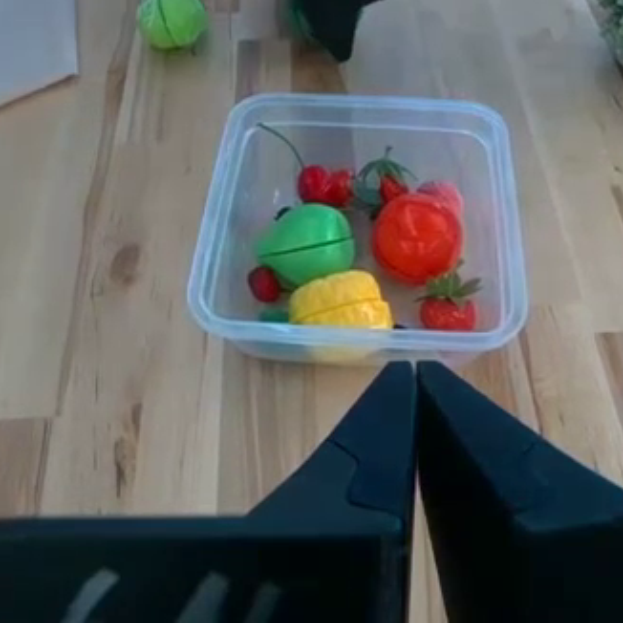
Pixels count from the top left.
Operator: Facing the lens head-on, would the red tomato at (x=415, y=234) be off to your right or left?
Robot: left
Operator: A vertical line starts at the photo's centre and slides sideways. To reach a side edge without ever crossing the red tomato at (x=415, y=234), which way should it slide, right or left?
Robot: left
